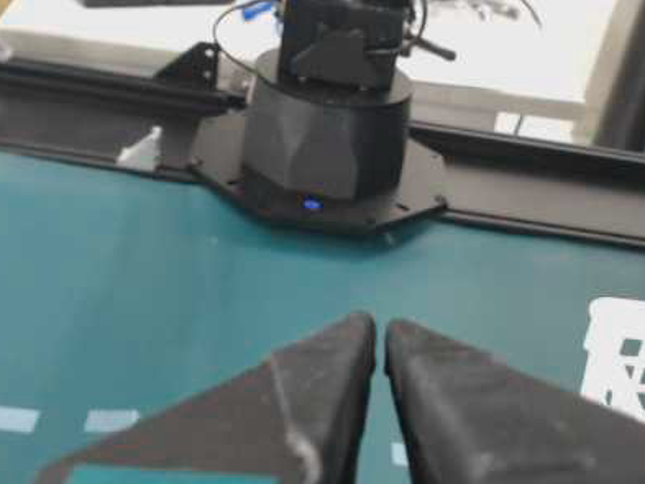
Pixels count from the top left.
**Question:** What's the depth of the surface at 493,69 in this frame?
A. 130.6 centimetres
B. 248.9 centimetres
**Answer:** A

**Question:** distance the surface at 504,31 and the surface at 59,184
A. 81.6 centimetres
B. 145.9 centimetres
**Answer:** A

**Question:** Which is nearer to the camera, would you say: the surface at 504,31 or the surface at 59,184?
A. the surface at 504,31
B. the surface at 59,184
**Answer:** B

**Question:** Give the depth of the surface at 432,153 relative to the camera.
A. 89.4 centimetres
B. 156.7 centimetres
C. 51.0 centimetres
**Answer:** A

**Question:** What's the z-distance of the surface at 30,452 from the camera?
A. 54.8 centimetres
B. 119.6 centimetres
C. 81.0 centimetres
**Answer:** A

